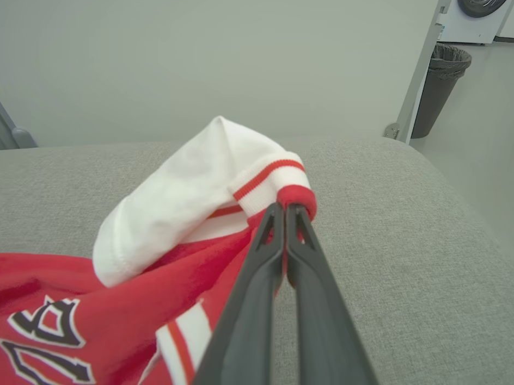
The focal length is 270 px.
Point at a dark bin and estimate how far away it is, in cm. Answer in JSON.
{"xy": [450, 62], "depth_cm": 87.3}
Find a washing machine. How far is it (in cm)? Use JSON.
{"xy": [472, 19], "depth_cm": 220.7}
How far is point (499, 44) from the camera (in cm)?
239.3
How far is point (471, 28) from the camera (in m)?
2.252
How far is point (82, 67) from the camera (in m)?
0.534
